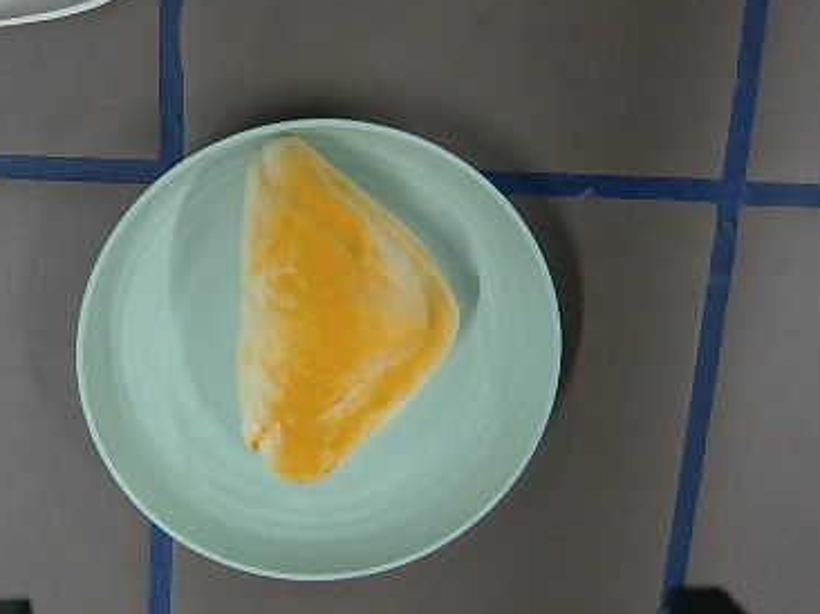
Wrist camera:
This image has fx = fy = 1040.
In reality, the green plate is 7.9in wide.
